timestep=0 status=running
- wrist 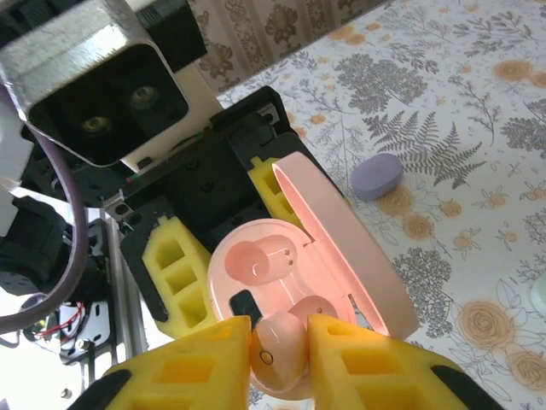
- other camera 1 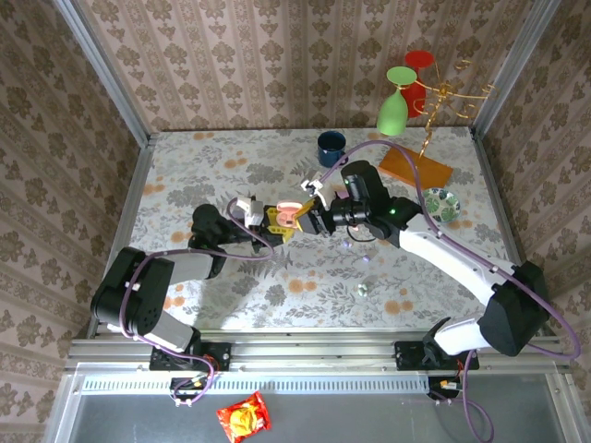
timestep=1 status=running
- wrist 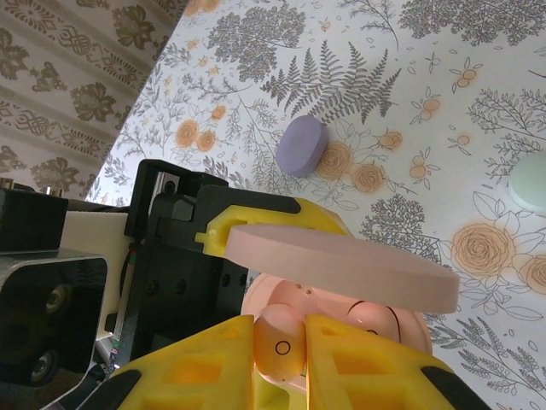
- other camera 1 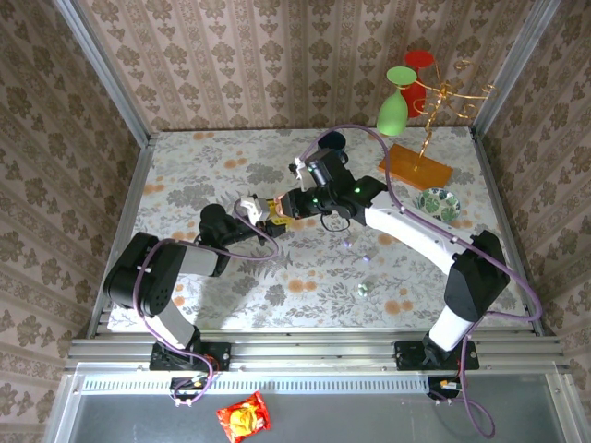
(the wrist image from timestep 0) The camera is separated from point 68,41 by 0.091 meters.
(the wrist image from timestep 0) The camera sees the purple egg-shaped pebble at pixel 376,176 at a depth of 0.366 meters.
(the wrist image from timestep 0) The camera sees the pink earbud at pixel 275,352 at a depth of 0.082 meters.
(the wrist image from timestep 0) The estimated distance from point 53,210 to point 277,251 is 0.366 meters.
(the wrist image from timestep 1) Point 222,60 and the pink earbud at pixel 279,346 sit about 0.429 meters from each other.
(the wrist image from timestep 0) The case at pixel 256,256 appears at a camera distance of 0.116 meters.
